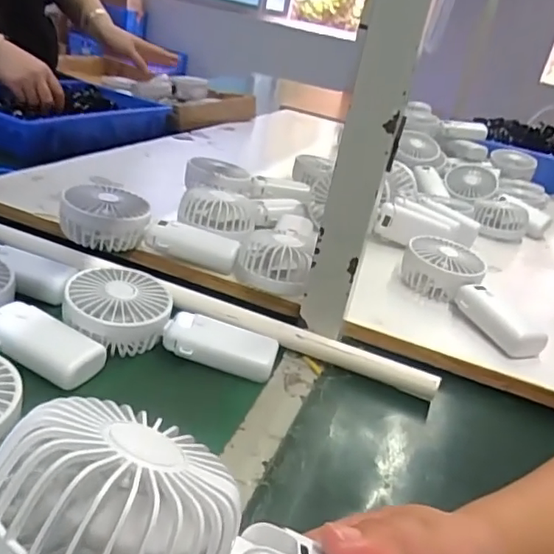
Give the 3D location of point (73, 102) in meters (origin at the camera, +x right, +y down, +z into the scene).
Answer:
(-0.384, -0.329, 1.056)

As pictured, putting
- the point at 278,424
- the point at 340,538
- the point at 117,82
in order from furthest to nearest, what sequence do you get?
1. the point at 117,82
2. the point at 278,424
3. the point at 340,538

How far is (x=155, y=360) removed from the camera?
462mm

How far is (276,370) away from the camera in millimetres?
470

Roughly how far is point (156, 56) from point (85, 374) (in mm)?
911

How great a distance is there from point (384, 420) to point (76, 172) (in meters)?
0.516

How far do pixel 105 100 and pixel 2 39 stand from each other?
8.86 inches

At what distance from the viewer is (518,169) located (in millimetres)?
1053

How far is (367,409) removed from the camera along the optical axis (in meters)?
0.451

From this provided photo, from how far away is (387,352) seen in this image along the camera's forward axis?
0.519 m

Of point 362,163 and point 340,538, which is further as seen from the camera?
point 362,163

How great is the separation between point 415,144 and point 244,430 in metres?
0.711

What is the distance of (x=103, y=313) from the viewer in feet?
1.499

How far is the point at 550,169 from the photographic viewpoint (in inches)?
43.53

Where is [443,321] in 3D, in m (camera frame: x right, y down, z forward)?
(0.169, 0.045, 0.568)

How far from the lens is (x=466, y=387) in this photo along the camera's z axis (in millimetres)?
500

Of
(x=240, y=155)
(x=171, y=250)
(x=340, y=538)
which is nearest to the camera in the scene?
(x=340, y=538)

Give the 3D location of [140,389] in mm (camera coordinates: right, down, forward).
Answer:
(-107, 88, 438)

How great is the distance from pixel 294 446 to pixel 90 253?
0.287 m

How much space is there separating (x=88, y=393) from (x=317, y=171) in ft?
1.724

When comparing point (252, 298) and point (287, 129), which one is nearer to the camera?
point (252, 298)

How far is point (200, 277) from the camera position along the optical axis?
56.1cm

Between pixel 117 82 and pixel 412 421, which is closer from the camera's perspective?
pixel 412 421
